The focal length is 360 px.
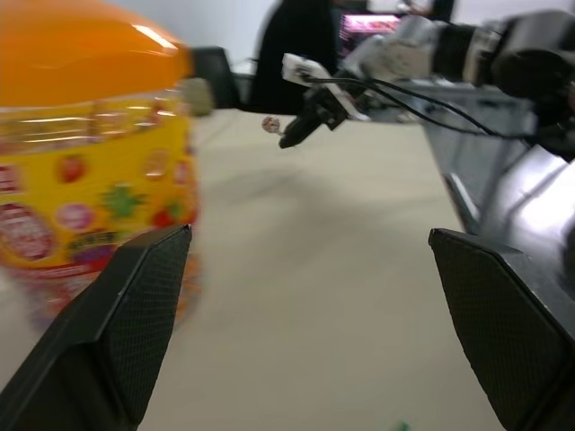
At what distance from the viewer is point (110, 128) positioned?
0.553 feet

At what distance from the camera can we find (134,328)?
0.065m

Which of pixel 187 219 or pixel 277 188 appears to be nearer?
pixel 187 219

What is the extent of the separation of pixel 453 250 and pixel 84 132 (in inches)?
6.36

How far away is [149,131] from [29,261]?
8.8cm

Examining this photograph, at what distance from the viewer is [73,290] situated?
19.2cm

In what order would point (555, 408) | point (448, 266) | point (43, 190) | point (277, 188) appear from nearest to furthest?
1. point (555, 408)
2. point (448, 266)
3. point (43, 190)
4. point (277, 188)

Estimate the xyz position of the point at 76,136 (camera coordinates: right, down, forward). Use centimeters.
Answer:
(-9.7, -3.7, 16.2)

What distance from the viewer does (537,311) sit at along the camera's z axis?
6.1cm

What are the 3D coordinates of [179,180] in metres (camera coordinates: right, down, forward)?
(-0.060, -0.021, 0.199)

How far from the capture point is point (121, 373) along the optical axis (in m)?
0.061

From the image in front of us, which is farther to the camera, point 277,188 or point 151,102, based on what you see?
point 277,188

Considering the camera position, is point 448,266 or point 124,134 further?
point 124,134

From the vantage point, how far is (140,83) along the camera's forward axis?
0.169 metres

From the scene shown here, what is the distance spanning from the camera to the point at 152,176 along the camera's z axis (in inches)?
7.40

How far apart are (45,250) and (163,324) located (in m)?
0.133

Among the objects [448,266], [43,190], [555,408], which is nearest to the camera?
[555,408]

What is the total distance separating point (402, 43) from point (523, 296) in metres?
0.396

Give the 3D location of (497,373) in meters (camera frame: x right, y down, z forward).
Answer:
(0.042, 0.032, 0.071)

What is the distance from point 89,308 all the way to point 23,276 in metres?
0.160

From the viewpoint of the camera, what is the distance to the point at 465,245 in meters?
0.083

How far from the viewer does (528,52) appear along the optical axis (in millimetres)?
303

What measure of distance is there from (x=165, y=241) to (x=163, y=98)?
0.397 ft
